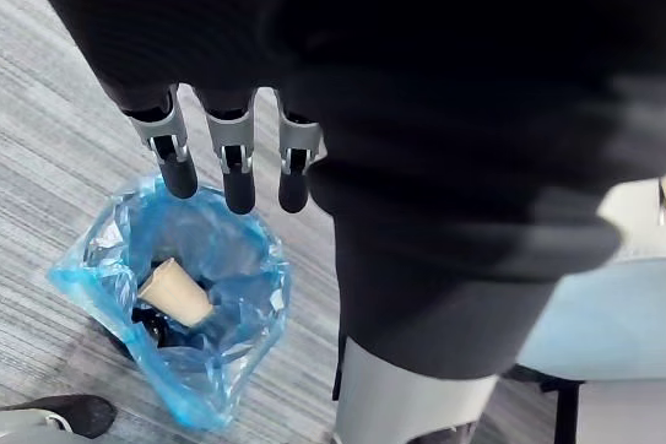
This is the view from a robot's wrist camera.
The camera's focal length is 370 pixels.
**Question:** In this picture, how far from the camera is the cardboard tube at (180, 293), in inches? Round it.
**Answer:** 20 in

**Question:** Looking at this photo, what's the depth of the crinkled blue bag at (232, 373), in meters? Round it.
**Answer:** 0.48 m

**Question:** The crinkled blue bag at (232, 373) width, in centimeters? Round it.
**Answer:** 28 cm

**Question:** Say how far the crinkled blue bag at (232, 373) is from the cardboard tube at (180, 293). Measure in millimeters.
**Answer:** 131 mm

